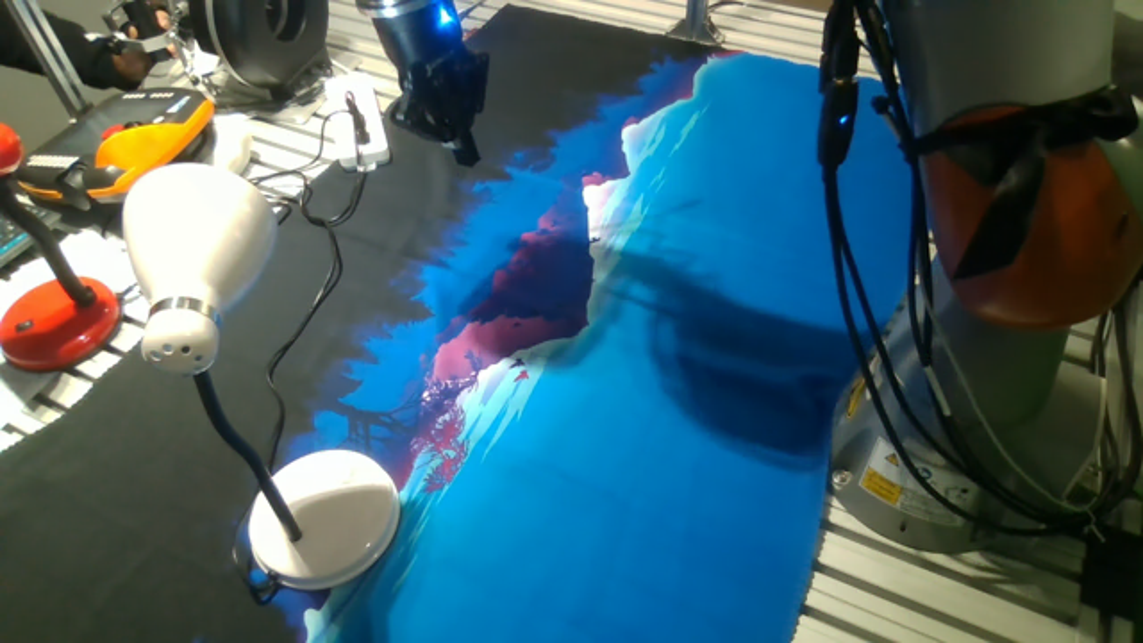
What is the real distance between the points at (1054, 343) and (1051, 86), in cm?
15.5
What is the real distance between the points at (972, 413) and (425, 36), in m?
0.550
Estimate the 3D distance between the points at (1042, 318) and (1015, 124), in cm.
11.8
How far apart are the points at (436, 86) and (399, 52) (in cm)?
4.7
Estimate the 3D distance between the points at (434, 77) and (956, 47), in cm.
45.1
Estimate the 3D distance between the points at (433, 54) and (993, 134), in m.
0.460
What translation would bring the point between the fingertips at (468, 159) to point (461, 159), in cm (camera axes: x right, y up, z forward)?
-0.5, -0.4, -1.9
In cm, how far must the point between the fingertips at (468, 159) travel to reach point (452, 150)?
2.7
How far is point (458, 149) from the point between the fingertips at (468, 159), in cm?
2.8
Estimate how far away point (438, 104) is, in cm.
77.1
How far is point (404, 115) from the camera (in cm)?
74.3
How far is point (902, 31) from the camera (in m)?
0.500
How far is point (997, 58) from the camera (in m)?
0.460
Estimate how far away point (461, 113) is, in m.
0.801
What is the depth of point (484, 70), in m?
0.807
